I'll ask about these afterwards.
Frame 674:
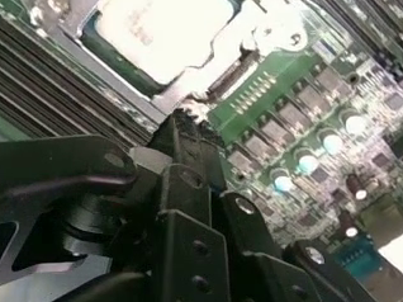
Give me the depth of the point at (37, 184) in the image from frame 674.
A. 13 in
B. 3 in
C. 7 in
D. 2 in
B.
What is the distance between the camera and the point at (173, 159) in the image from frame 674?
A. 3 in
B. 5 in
B.
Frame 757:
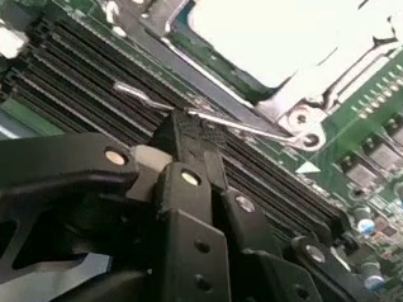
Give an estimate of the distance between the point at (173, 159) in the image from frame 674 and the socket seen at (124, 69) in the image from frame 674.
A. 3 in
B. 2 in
A.
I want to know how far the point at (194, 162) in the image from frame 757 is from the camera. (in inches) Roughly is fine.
5 in.
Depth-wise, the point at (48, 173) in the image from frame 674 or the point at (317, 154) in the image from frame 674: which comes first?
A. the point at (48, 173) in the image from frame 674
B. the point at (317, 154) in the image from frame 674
A.
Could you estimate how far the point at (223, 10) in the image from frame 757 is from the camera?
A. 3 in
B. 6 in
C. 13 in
B.
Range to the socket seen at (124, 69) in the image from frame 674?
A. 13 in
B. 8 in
B.
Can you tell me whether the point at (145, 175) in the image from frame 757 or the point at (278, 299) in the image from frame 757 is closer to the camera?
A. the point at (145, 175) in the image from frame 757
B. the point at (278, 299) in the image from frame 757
B.
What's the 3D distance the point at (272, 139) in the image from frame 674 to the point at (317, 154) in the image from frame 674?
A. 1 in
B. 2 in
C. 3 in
A.
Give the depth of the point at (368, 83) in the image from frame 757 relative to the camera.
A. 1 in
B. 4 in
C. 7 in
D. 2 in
C.
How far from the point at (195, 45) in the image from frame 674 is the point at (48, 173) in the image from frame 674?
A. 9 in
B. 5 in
B.
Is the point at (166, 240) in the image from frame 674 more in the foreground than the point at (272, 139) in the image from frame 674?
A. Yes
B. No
A.
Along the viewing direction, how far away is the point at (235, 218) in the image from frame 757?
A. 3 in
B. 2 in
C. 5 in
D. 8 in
C.
